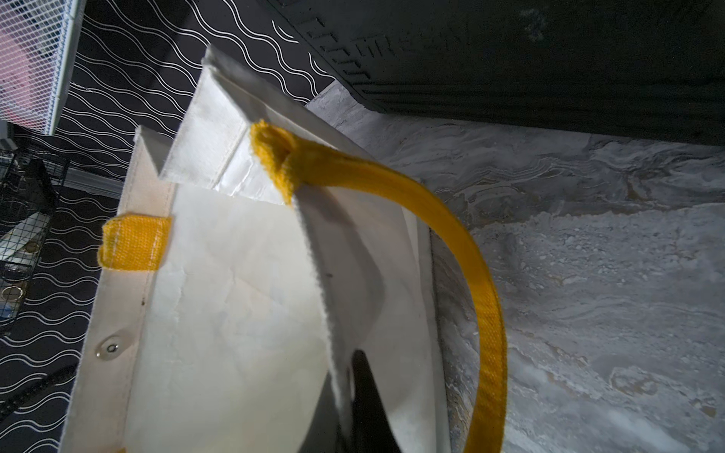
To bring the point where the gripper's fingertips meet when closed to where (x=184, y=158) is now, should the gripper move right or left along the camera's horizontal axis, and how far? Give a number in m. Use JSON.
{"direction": "left", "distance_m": 0.097}

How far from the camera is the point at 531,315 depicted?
20.8 cm

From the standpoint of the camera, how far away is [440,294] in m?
0.259

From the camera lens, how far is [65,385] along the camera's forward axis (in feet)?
1.974

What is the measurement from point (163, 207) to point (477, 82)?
0.269m

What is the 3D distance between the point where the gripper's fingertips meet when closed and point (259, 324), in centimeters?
17.9

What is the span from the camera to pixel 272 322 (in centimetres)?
24.6

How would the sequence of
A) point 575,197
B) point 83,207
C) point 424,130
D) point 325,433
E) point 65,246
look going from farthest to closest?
point 83,207, point 65,246, point 424,130, point 575,197, point 325,433

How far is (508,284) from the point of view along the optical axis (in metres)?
0.223

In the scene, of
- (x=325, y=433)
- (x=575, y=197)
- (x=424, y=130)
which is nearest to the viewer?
(x=325, y=433)

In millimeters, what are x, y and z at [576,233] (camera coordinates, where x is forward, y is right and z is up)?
(201, 179, -8)

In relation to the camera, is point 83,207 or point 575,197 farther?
point 83,207

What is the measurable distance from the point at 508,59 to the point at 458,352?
225mm

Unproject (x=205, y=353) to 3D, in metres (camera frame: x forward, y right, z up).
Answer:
(0.232, -0.134, -0.112)

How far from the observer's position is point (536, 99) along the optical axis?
0.616ft

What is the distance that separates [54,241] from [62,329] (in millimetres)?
207

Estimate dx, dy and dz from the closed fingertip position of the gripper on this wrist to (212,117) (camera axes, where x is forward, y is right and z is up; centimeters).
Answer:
(3.0, -6.9, 9.9)

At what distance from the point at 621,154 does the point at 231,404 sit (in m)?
0.383

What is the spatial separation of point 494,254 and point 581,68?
0.142m

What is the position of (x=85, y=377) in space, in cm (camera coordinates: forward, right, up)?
(18.7, -19.7, -10.7)

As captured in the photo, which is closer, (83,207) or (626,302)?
(626,302)

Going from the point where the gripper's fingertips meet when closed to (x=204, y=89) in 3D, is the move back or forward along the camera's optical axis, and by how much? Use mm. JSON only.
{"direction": "forward", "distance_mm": 21}

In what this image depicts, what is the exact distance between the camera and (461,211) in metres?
0.263

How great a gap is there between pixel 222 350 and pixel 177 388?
0.042 metres

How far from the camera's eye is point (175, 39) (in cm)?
42.7

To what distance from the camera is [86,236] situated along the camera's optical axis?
689 mm

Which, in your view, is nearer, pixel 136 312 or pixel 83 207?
pixel 136 312
